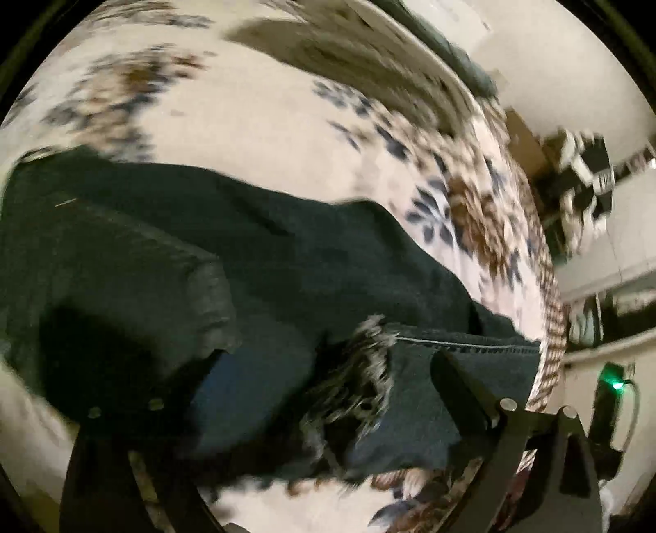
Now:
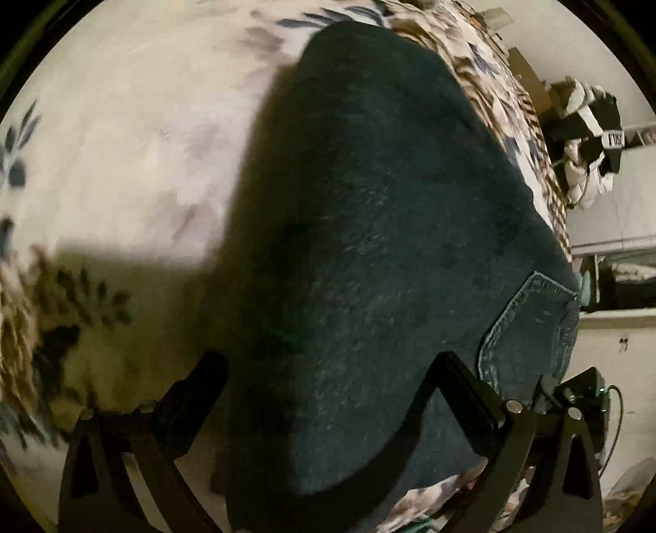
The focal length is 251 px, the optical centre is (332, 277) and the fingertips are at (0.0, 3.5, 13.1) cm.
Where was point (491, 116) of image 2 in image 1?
[503, 243]
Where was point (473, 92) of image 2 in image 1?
[493, 230]
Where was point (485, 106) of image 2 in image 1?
[499, 236]
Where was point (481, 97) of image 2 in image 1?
[497, 229]
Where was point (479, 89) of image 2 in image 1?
[496, 223]
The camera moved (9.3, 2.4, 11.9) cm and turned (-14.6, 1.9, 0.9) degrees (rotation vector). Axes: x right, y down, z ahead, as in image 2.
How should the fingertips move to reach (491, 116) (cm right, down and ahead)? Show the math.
In image 1: (503, 243)
Lens distortion: too large to triangulate
Depth ≈ 16.8 cm
Right of the camera ≈ 15.5 cm
Down from the camera ≈ -15.6 cm
Offset = (right, down, depth) - fingertips = (15.5, -15.6, 16.8) - (0.0, 3.5, 13.1) = (15.5, -19.1, 3.7) cm
Between the fingers? no
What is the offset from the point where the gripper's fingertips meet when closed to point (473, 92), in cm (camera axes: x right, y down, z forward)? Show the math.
In image 1: (493, 230)
Lens distortion: too large to triangulate
Depth ≈ 16.0 cm
Right of the camera ≈ 13.4 cm
Down from the camera ≈ -17.5 cm
Offset = (right, down, depth) - fingertips = (13.4, -17.5, 16.0) - (0.0, 3.5, 13.1) = (13.4, -21.0, 2.9) cm
Between the fingers? no
